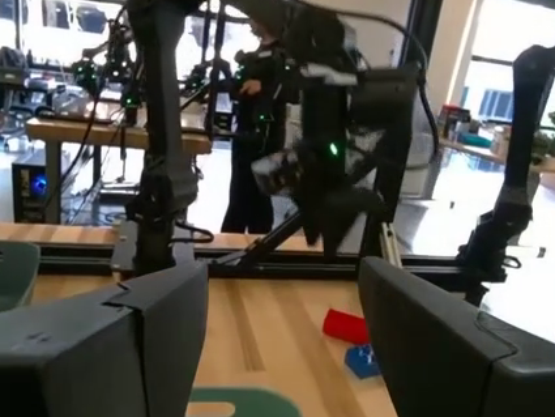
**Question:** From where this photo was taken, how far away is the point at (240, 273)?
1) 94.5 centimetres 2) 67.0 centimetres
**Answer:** 2)

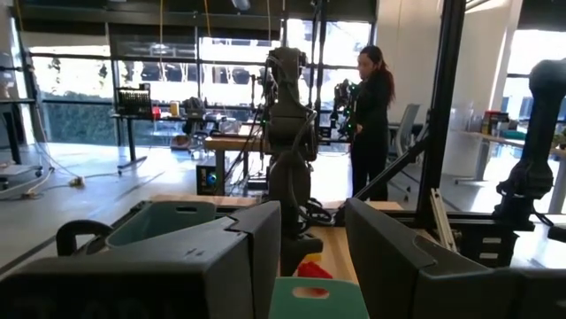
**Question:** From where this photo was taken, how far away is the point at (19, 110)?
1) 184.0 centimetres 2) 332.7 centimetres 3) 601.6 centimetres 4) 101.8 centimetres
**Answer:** 2)

